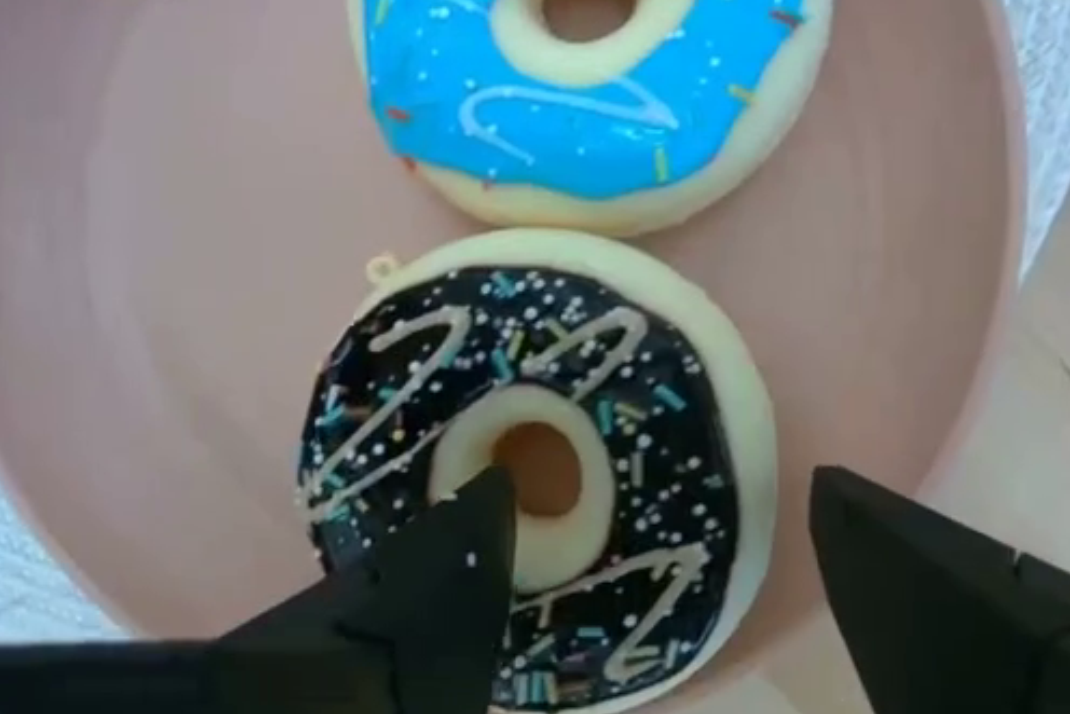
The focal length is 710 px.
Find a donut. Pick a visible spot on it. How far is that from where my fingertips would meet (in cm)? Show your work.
Where the fingertips would meet: pixel (664, 493), depth ≈ 10.9 cm
Donut: pixel (536, 326), depth ≈ 10.2 cm
Forward = object depth - fingertip depth = 10.2 - 10.9 = -0.7 cm
Right of the fingertips ≈ -1.9 cm
Down from the fingertips ≈ -2.5 cm
Distance = √(forward² + right² + down²) = √((-0.7)² + (-1.9)² + (-2.5)²) = 3.2 cm
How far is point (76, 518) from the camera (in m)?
0.131
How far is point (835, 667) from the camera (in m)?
0.141
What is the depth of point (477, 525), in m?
0.085
